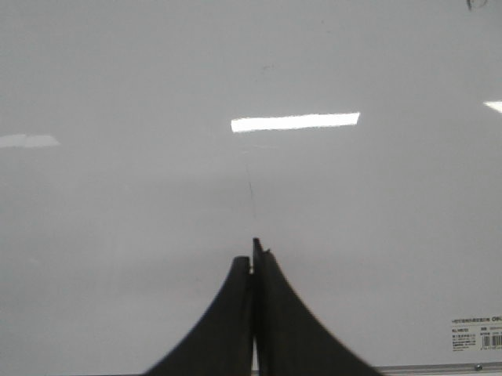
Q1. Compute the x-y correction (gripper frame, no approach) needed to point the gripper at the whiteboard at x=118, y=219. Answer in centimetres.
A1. 11.4 centimeters to the left, 7.5 centimeters down

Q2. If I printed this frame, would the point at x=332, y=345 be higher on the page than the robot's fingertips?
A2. no

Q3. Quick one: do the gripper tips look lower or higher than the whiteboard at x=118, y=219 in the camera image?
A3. lower

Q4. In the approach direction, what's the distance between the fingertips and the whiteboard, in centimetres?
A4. 19.3 centimeters

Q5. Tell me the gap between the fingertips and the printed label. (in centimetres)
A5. 29.0 centimeters

